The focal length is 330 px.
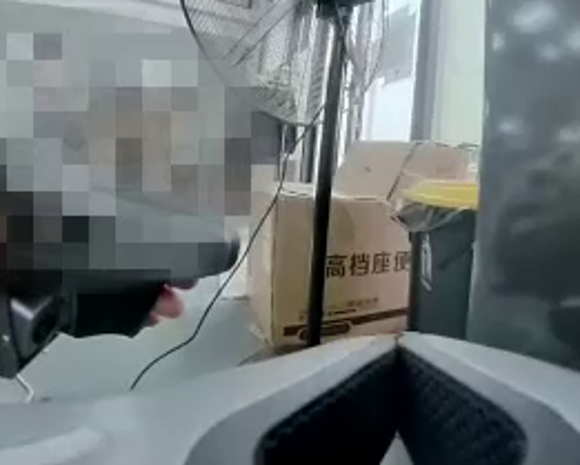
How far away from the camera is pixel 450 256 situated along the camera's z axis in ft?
1.865

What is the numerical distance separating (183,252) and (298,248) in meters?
0.800

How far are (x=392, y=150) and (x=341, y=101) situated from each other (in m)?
0.481

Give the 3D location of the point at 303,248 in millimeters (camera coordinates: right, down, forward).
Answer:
(35, 44, 950)

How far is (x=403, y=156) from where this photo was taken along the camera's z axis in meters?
1.031

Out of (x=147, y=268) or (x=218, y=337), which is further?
(x=218, y=337)

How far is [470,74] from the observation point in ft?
3.930

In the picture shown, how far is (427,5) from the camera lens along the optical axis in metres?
1.384

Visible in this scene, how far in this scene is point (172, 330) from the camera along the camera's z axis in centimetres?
110.4

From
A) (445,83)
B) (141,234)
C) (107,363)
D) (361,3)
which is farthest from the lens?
(445,83)

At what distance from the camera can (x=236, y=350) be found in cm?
100.5

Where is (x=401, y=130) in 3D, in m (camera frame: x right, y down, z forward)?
(0.593, -0.560, 1.713)

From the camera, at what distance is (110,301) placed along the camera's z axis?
183 mm

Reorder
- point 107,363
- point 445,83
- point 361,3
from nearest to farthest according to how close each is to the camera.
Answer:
1. point 361,3
2. point 107,363
3. point 445,83

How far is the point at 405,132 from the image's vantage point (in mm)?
1672

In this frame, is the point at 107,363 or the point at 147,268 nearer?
the point at 147,268

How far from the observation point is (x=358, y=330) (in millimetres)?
1046

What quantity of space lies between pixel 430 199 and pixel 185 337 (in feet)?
2.768

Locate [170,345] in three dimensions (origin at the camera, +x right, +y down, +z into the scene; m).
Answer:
(-0.357, 0.330, 1.013)

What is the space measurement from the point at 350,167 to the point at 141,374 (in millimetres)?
957

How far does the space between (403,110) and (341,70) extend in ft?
3.880

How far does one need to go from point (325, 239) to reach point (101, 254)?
607 mm

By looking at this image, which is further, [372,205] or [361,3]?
[372,205]
